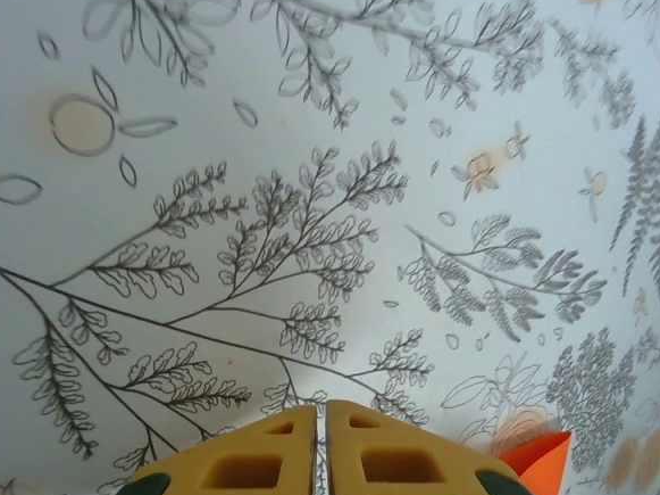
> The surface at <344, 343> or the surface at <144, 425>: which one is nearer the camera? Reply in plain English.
Should be the surface at <144, 425>.
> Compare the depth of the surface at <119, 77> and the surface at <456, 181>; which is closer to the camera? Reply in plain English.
The surface at <119, 77> is closer to the camera.
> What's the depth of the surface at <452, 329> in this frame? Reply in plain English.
Its depth is about 13.0 centimetres.
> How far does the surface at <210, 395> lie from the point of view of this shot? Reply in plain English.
Somewhere near 9.0 centimetres.
